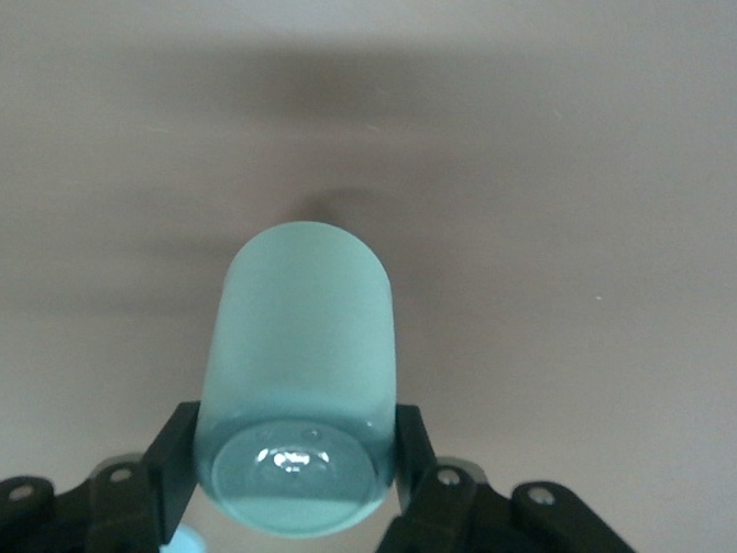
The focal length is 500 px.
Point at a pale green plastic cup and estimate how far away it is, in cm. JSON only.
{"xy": [296, 416], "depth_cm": 12.6}
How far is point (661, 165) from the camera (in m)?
0.259
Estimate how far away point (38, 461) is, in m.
0.361
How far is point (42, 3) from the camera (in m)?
0.226
